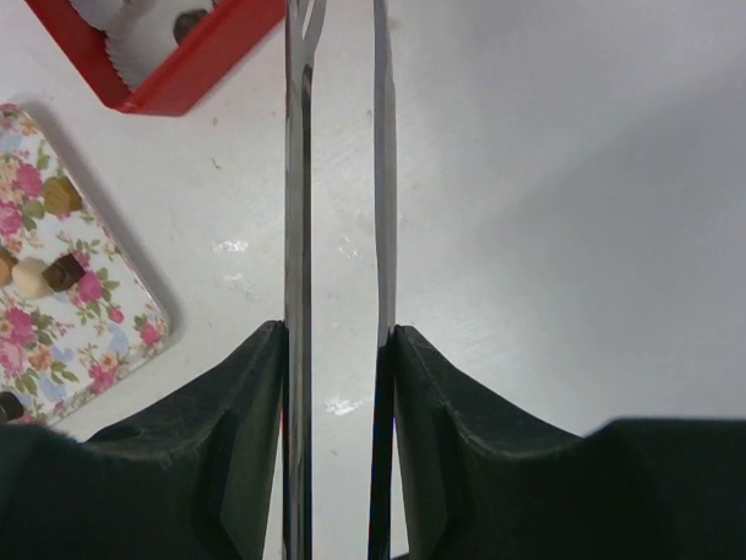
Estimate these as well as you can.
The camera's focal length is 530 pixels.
### How far forward along the tool axis does the flower-patterned tray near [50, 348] sit relative to the gripper's fingertips? I need it in centimeters. Format: JSON
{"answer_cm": 14.4}

### how much left or right till im lined up with the flower-patterned tray
I need it in centimeters. Format: JSON Use signs: + is right.
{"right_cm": -24.0}

### How much do the fingers need to go left or right to get in line with the round dark chocolate near [3, 409]? I need it in centimeters. Format: JSON Count right as positive.
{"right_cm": -28.5}

### I need the approach-axis distance from the fingertips to the round dark chocolate near [3, 409]. I need it in centimeters. Format: JSON
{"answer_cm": 10.9}

